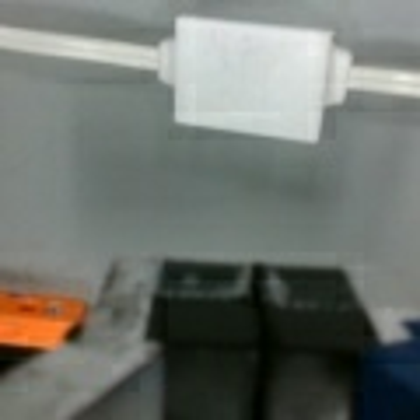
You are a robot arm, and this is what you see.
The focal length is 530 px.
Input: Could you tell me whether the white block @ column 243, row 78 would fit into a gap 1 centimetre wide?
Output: no
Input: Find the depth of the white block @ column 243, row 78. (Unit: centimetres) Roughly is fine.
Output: Depth: 15 centimetres.
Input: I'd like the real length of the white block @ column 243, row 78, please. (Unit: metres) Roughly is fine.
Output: close to 0.04 metres
